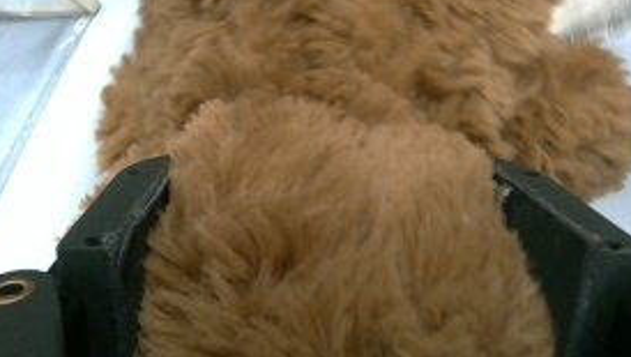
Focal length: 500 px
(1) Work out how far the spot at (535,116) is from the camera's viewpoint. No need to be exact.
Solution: 0.11m.
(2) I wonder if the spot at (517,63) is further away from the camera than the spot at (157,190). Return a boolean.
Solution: True
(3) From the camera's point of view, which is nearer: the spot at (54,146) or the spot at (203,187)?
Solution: The spot at (203,187).
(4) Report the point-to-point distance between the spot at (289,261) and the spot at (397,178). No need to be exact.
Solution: 0.02m.
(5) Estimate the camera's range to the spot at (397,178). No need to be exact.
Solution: 0.08m.
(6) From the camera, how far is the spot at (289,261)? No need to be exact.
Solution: 0.08m.
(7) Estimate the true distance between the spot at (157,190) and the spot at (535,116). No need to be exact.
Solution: 0.08m.
